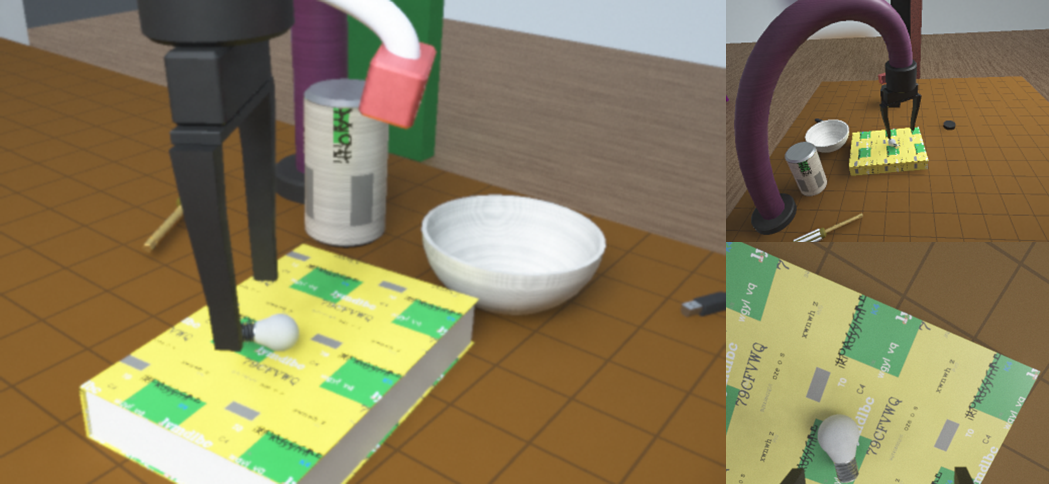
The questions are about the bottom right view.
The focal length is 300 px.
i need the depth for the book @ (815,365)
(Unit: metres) 0.162
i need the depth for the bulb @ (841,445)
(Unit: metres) 0.146
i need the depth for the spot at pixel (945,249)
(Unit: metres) 0.180
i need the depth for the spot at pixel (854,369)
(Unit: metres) 0.161
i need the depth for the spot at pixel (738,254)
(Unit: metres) 0.155
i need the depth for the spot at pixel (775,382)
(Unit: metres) 0.165
